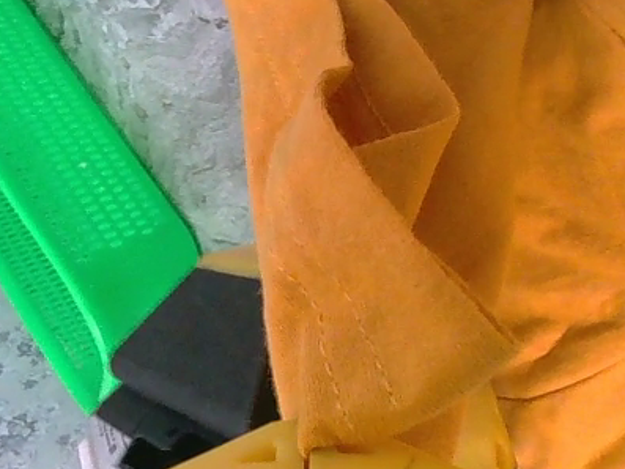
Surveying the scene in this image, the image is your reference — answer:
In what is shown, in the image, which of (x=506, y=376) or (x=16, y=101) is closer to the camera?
(x=506, y=376)

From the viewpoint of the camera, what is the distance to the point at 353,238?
0.272 feet

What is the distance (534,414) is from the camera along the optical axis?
0.219 metres

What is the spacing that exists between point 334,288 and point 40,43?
0.448 meters

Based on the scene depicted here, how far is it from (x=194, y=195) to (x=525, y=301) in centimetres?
25.6

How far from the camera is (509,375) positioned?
0.221 metres

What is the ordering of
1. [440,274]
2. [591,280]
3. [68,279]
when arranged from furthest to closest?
[68,279]
[591,280]
[440,274]

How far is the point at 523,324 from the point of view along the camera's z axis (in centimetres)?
20.1

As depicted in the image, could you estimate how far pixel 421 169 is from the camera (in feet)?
0.340

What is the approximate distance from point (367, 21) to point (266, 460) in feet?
0.250

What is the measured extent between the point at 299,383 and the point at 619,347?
5.41 inches

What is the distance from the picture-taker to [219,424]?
0.127 meters

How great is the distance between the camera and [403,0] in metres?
0.134

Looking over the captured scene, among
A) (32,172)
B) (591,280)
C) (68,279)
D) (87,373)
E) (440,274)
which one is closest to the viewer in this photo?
(440,274)

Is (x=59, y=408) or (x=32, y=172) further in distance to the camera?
(x=59, y=408)

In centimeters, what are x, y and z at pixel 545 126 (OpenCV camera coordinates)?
(6.4, -2.9, 16.8)

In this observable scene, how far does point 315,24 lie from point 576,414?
0.542 ft

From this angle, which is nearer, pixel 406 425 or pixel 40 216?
pixel 406 425

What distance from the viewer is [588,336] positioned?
0.192 m

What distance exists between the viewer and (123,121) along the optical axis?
0.437 metres

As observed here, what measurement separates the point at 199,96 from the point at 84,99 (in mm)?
146

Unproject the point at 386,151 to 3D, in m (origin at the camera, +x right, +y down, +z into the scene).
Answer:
(0.012, -0.013, 0.099)

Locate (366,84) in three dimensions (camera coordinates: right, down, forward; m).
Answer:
(0.010, -0.027, 0.112)
